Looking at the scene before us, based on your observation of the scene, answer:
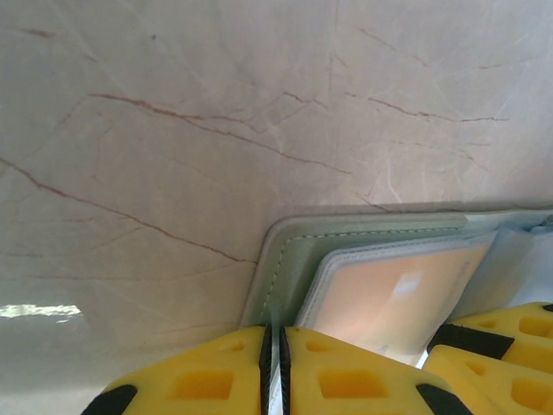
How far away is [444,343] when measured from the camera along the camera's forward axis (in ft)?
0.415

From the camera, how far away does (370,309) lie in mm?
101

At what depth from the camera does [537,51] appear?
8.1cm

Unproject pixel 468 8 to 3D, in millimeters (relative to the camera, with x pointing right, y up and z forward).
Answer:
(34, 36, 67)

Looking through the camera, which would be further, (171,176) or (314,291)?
(314,291)

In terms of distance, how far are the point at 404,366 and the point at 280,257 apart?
31 millimetres

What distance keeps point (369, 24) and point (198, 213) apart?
0.140ft

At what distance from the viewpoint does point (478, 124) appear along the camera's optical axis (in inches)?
3.40

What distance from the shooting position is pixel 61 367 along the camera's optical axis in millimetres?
74

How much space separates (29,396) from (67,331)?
0.062ft

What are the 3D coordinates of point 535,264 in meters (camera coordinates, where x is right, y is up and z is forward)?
(0.097, -0.021, 0.141)

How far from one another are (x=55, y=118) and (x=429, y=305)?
0.108 m

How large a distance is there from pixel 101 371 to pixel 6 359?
18 millimetres

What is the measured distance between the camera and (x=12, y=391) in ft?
0.237

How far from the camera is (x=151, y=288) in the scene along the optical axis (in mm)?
72

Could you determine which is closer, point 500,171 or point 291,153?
point 291,153

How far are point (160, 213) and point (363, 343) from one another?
7.5 centimetres

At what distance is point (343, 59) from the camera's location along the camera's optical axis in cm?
6.2

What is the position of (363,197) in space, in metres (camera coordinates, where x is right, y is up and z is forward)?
(0.019, 0.002, 0.084)

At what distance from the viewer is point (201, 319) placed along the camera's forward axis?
0.275ft

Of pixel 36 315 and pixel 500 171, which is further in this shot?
pixel 500 171
